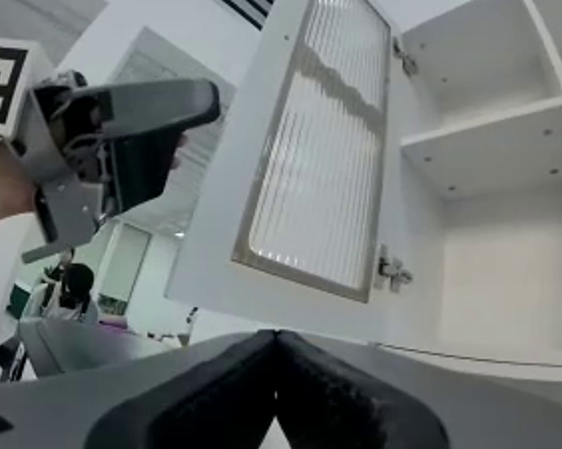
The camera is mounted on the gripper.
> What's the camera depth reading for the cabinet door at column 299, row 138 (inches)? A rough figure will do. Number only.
13
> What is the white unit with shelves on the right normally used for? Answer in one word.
Storage
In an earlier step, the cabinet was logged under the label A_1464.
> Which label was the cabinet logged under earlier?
The cabinet was logged under the label A_1464.
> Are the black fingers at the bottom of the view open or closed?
The gripper is closed, with its black fingertips meeting.
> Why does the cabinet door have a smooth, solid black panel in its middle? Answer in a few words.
It doesn't; the panel is pale and ribbed.
